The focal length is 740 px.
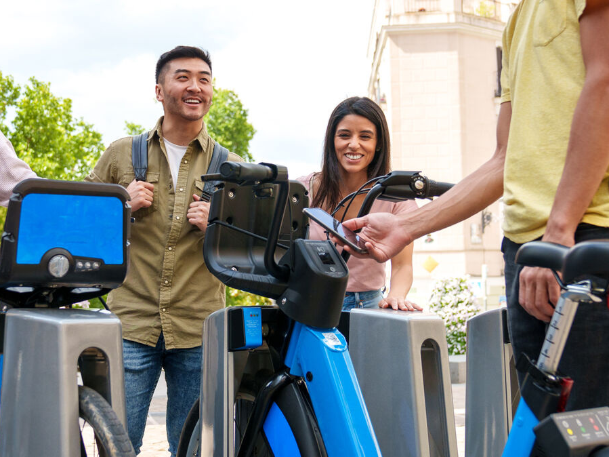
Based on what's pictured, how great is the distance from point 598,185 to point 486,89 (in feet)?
72.9

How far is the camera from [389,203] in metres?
2.96

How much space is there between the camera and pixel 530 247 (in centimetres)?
129

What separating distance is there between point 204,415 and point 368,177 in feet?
4.57

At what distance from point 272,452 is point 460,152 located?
68.1ft

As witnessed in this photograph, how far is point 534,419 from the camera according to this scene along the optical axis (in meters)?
1.38

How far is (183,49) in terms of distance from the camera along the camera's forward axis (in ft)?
10.3

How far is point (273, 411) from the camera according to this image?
1.80 metres

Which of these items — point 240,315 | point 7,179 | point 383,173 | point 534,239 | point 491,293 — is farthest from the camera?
point 491,293

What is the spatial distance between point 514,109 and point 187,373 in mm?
1615

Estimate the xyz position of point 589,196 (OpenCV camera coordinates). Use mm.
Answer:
(560, -62, 1455)

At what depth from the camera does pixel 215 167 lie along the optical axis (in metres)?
2.88

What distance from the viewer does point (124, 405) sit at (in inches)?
71.3

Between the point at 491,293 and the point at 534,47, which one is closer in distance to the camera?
the point at 534,47

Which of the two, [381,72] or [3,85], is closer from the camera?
[3,85]

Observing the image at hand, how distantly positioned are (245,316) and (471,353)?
0.88 m

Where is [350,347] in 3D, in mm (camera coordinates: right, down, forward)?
(140, 362, 2251)

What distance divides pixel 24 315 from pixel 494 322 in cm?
140

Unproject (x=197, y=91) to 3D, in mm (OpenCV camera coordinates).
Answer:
(-439, -562, 3026)

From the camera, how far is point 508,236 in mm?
1678

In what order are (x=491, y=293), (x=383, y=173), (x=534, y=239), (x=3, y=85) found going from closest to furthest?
(x=534, y=239) → (x=383, y=173) → (x=3, y=85) → (x=491, y=293)

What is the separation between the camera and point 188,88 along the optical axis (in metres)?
3.01

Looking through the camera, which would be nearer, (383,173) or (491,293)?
(383,173)
